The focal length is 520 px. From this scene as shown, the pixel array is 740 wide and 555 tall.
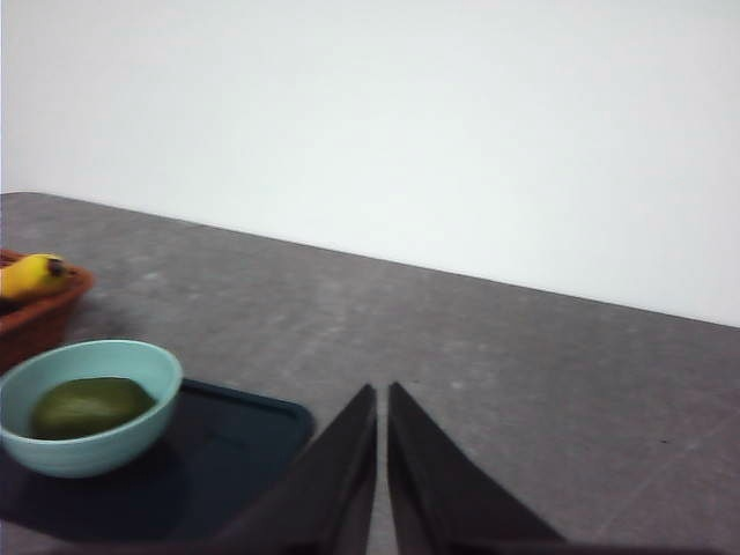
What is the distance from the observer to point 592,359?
22.75 inches

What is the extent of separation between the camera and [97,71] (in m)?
0.789

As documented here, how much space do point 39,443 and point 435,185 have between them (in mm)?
538

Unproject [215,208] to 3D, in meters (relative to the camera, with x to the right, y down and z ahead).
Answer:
(-0.259, -0.107, 0.826)

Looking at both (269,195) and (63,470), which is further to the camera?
(269,195)

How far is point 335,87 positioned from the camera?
70.2 cm

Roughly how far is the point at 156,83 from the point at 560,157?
58.3 cm

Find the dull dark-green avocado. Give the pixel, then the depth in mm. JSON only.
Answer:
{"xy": [93, 406], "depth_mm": 360}

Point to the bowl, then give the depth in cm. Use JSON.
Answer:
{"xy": [87, 445], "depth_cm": 32.6}

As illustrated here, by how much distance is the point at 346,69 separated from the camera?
27.14 inches

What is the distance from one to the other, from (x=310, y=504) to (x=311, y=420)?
0.374 meters

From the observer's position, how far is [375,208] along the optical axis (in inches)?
29.60

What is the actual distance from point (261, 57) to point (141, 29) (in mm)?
188

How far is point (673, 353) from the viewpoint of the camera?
605 millimetres

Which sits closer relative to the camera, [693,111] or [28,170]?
[693,111]

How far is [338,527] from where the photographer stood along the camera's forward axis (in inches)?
2.89

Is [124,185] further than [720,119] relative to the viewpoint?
Yes

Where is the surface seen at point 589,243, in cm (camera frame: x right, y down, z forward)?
(27.7, -4.3, 69.0)

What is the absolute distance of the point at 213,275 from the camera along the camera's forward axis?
2.242ft
